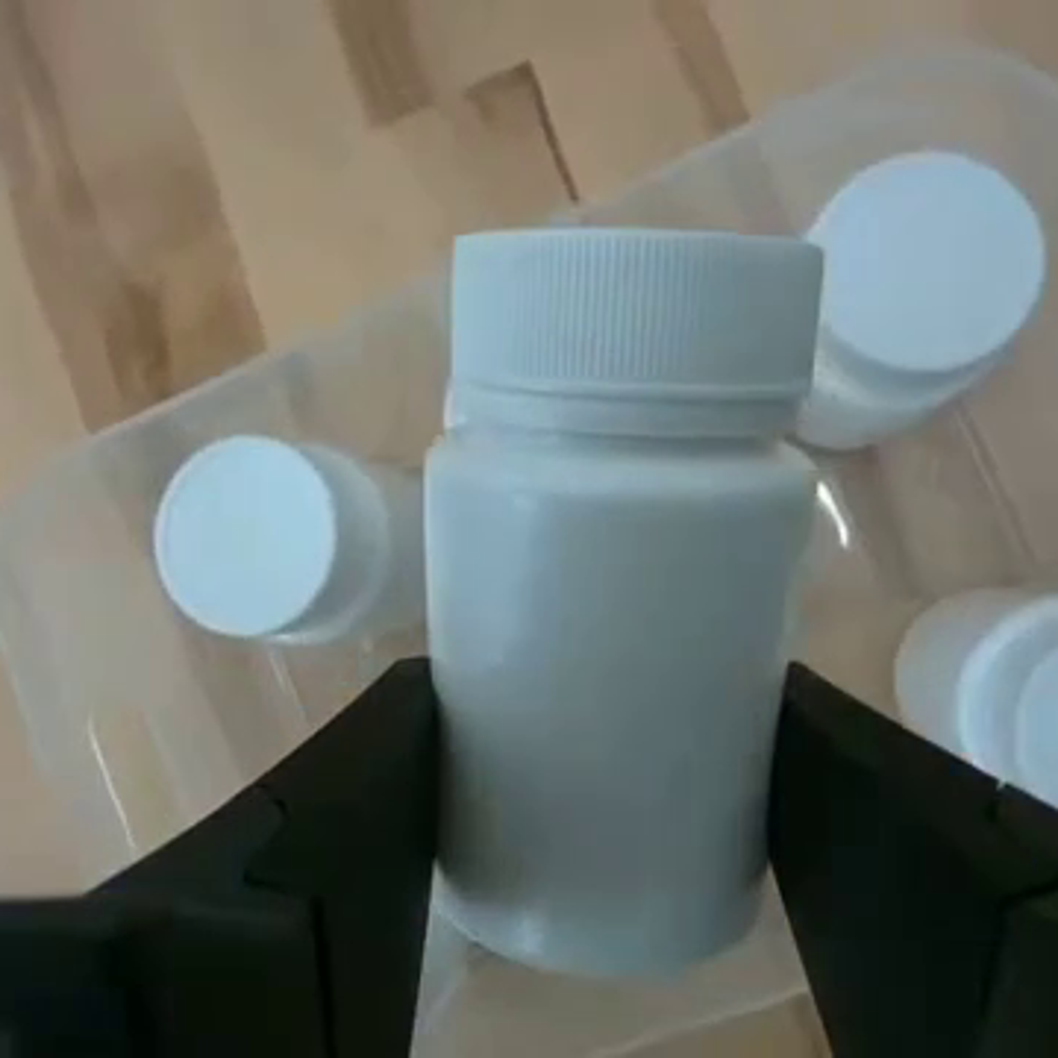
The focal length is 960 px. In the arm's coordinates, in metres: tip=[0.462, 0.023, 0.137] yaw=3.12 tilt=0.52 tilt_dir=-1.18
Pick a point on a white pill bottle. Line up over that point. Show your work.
White pill bottle: pixel (612, 589)
Spot straight below the gripper: (598, 704)
Error right in the image ≈ 0.006 m
Error up in the image ≈ 0.011 m
Image right, in the arm's axes = (cos(yaw), sin(yaw)) = (cos(3.12), sin(3.12)) = (-1.000, 0.022)
Image up, in the arm's axes = (-sin(yaw), cos(yaw)) = (-0.022, -1.000)
Move = error right × image right + error up × image up = 0.006 × (-1.000, 0.022) + 0.011 × (-0.022, -1.000) = (-0.006, -0.011) m
New position = tip + move = (0.462, 0.023) + (-0.006, -0.011) = (0.456, 0.012) m
Length of the move = √((-0.006)² + (-0.011)²) = 0.013 m
Already lined up (within 0.02 m)? 0.013 < 0.02, so yes
